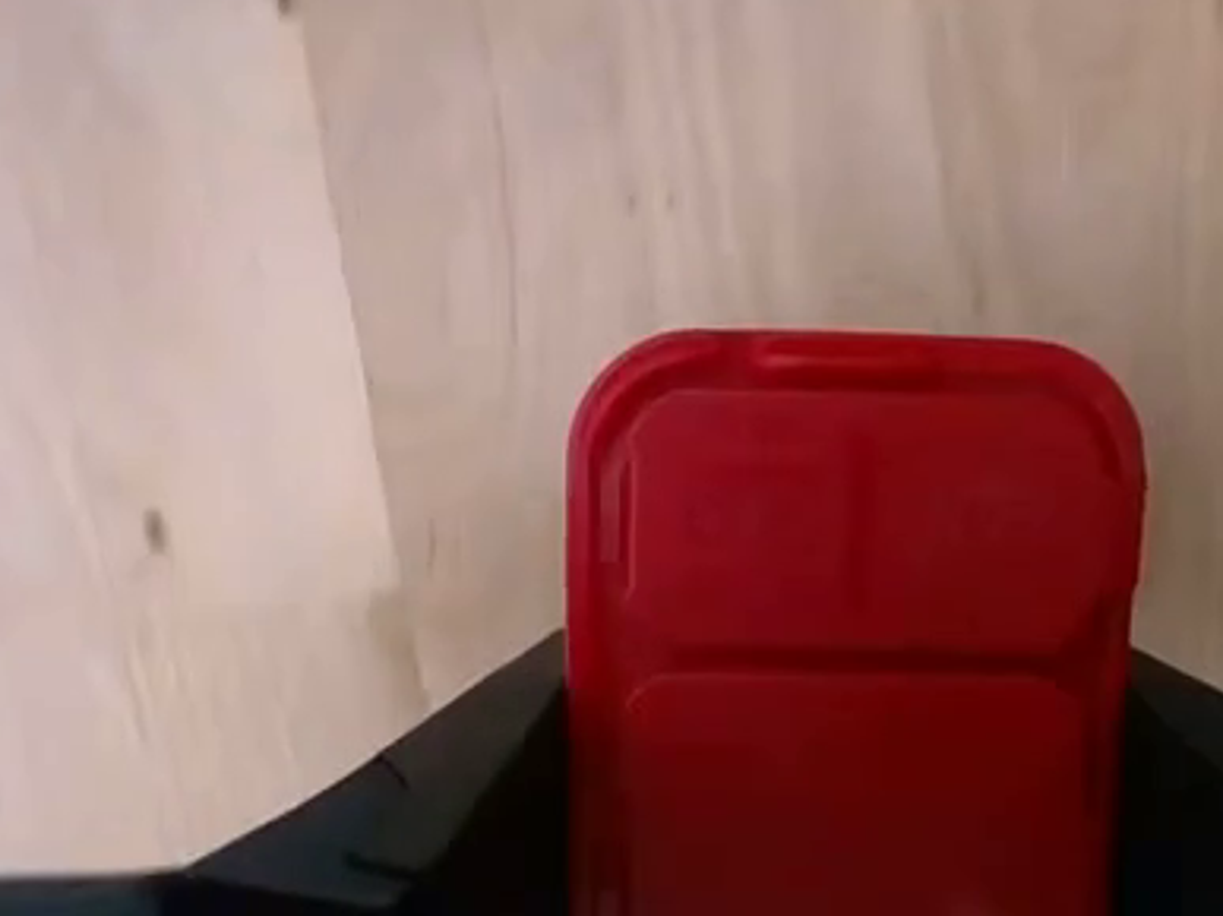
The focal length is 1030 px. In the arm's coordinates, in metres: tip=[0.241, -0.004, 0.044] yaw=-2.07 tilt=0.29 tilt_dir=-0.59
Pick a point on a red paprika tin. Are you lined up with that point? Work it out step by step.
Red paprika tin: pixel (845, 690)
Spot straight below the gripper: (830, 687)
Gap right in the picture ≈ -0.002 m
Gap up in the picture ≈ 0.006 m
Picture right, in the arm's axes = (cos(yaw), sin(yaw)) = (cos(-2.07), sin(-2.07)) = (-0.479, -0.878)
Picture up, in the arm's axes = (-sin(yaw), cos(yaw)) = (0.878, -0.479)
Move = gap right × picture right + gap up × picture up = -0.002 × (-0.479, -0.878) + 0.006 × (0.878, -0.479) = (0.006, -0.001) m
New position = tip + move = (0.241, -0.004) + (0.006, -0.001) = (0.247, -0.005) m
Distance to move = √(0.006² + (-0.001)²) = 0.006 m
Lined up (within 0.02 m)? 0.006 < 0.02, so yes
